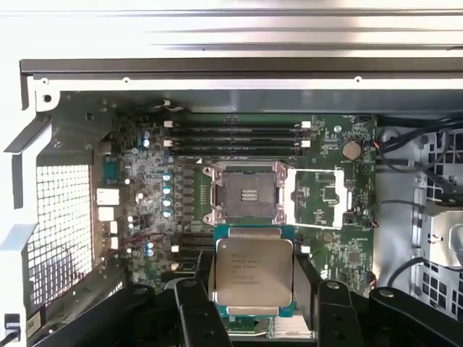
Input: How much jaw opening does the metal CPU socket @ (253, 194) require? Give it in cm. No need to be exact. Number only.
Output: 6
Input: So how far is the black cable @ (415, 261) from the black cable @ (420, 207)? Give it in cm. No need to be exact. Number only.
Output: 6
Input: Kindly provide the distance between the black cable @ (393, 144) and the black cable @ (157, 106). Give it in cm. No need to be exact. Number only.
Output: 27
